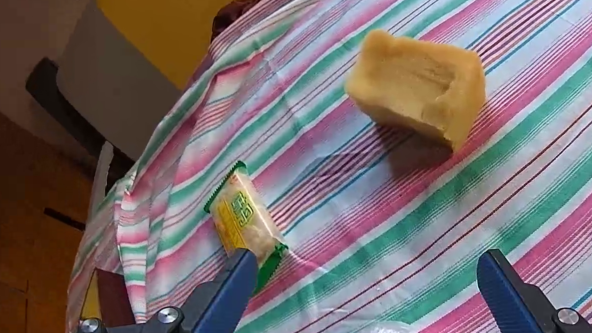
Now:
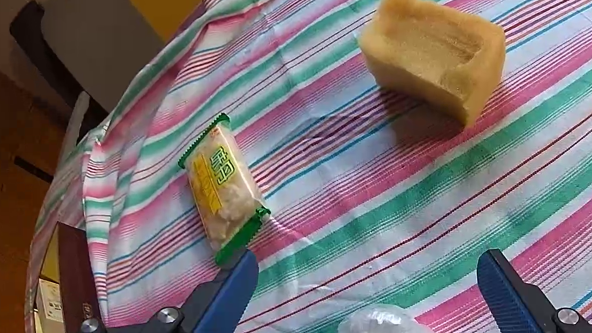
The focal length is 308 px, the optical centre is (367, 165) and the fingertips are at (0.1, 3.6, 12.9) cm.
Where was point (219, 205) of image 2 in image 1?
[243, 244]
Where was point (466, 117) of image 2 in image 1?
[451, 144]
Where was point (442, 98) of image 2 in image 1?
[426, 130]
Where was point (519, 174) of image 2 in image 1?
[506, 191]
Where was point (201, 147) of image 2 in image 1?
[223, 193]
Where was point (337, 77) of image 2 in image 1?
[338, 116]
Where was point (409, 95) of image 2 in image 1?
[400, 128]
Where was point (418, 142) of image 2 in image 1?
[412, 171]
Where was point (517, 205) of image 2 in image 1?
[506, 220]
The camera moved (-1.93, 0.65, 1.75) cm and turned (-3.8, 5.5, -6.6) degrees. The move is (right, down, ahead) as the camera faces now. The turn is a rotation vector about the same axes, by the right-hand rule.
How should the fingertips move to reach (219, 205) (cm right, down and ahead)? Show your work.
In image 1: (243, 244)
Lens distortion: significant, but it mostly cancels in the depth
Without the rotation = (243, 244) rotated by (3.8, -5.5, 6.6) degrees = (202, 209)
Parallax in x = 202 − 219 = -17 px
Pixels from centre = 202 − 367 = -165 px
Depth = (focal length × move right − pixels from centre × move ahead) ÷ parallax = (308 × (-1.93) − (-165) × 1.75) ÷ (-17) = (-594.44 − (-288.75)) ÷ (-17) = -305.69 ÷ (-17) = 18.0 cm
Right of the camera ≈ -9.5 cm
Down from the camera ≈ 2.5 cm
From the fingertips = (right, down, depth) − fingertips = (-9.5, 2.5, 18.0) − (0.1, 3.6, 12.9) = (-9.6, -1.1, 5.1) cm
Is that point where the fingertips would close? no
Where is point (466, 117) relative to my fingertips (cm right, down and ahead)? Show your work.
In image 1: (451, 144)
Lens distortion: small
Without the rotation = (451, 144) rotated by (3.8, -5.5, 6.6) degrees = (423, 132)
Parallax in x = 423 − 466 = -43 px
Pixels from centre = 423 − 367 = 56 px
Depth = (focal length × move right − pixels from centre × move ahead) ÷ parallax = (308 × (-1.93) − 56 × 1.75) ÷ (-43) = (-594.44 − 98) ÷ (-43) = -692.44 ÷ (-43) = 16.1 cm
Right of the camera ≈ 5.4 cm
Down from the camera ≈ -2.7 cm
From the fingertips = (right, down, depth) − fingertips = (5.4, -2.7, 16.1) − (0.1, 3.6, 12.9) = (5.3, -6.3, 3.2) cm
Is that point where the fingertips would close? no
